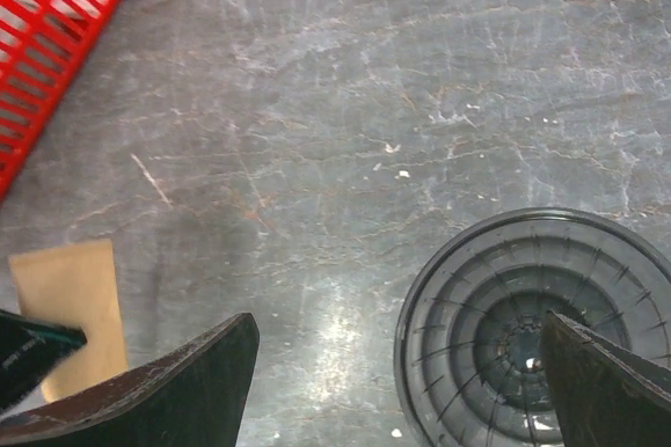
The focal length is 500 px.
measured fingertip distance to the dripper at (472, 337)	6 cm
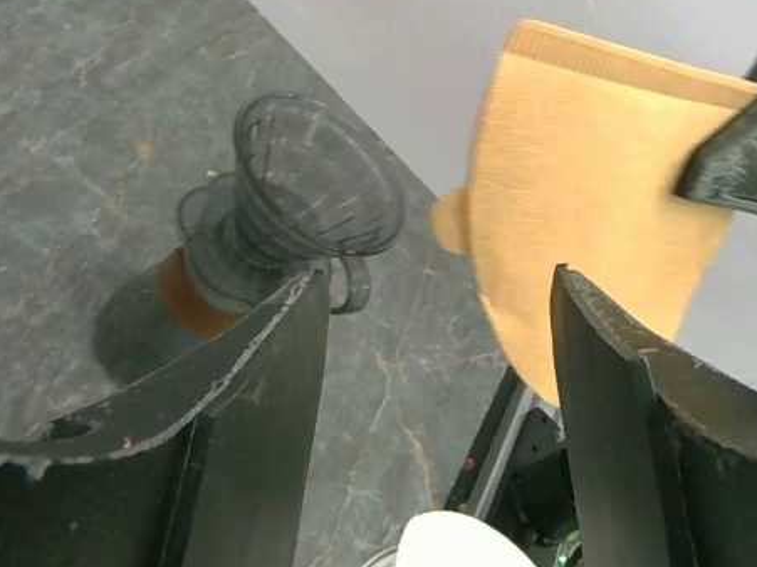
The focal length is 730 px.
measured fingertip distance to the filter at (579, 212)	7 cm
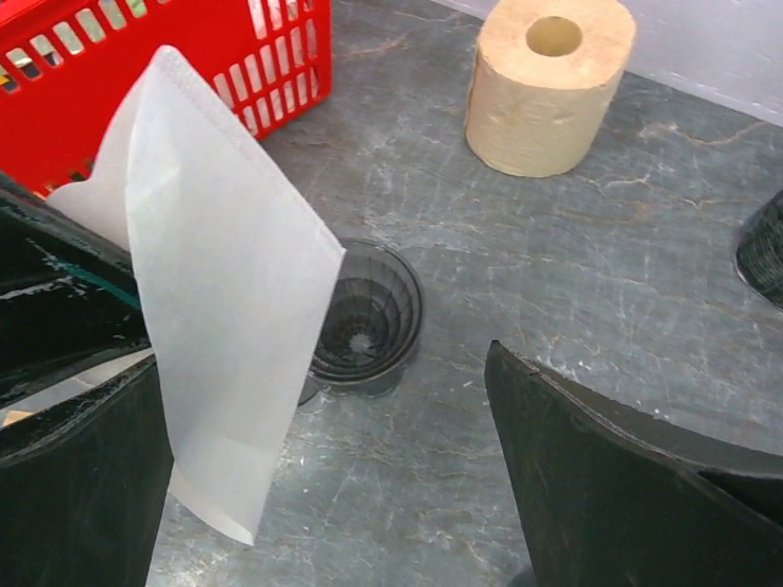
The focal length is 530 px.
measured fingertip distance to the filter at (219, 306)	4 cm
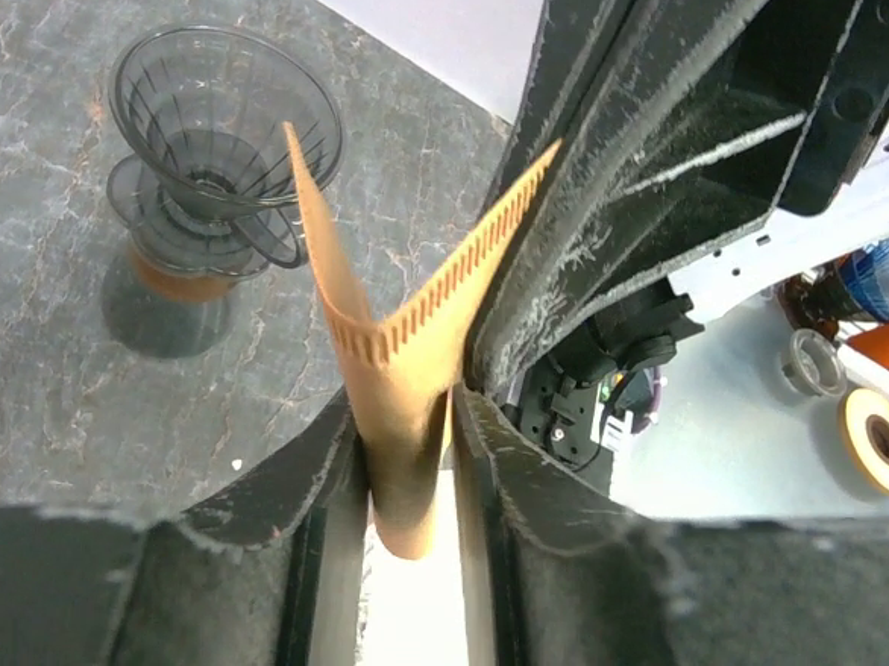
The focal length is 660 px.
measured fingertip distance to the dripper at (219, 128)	23 cm
